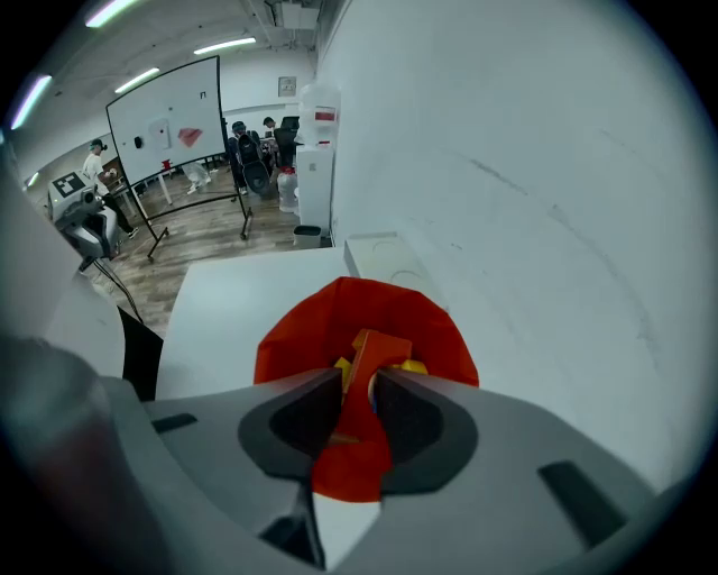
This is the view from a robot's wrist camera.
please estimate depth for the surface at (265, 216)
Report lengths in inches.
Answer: about 72.5 in
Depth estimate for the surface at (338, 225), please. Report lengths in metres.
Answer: about 1.218 m
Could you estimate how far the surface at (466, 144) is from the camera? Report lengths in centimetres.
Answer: about 18.9 cm
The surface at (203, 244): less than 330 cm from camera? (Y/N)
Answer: Y
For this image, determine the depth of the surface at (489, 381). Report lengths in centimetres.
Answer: about 19.5 cm
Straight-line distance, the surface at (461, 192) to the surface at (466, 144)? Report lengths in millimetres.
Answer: about 79 mm
